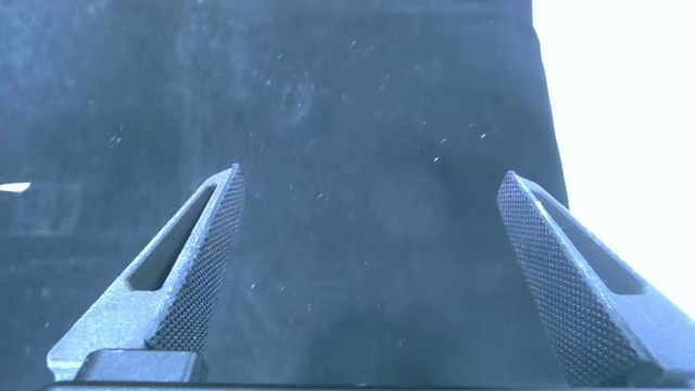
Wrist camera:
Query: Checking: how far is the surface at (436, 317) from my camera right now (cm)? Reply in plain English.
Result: In camera coordinates, the surface at (436, 317) has a depth of 31 cm.
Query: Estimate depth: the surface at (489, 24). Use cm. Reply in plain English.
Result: The surface at (489, 24) appears at a camera distance of 37 cm.
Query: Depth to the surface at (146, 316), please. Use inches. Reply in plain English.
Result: Along the camera's viewing axis, the surface at (146, 316) is 3 in out.
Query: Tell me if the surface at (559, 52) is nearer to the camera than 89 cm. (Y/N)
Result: Y
